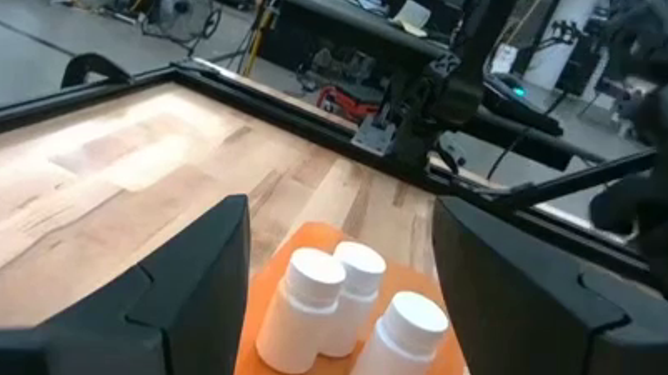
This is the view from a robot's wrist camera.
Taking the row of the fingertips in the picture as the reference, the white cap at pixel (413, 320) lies below it.
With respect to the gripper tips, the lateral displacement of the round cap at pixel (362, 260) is 3 cm to the right.
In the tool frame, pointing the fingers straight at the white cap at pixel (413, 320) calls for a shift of 6 cm to the right and 16 cm down.
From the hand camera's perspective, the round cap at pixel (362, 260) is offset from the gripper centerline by 15 cm down.
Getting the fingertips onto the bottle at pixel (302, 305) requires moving 1 cm to the left, 16 cm down and 17 cm forward.
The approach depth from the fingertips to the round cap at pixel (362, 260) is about 21 cm.
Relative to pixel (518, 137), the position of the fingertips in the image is lower.
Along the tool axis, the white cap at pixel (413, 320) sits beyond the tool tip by 16 cm.
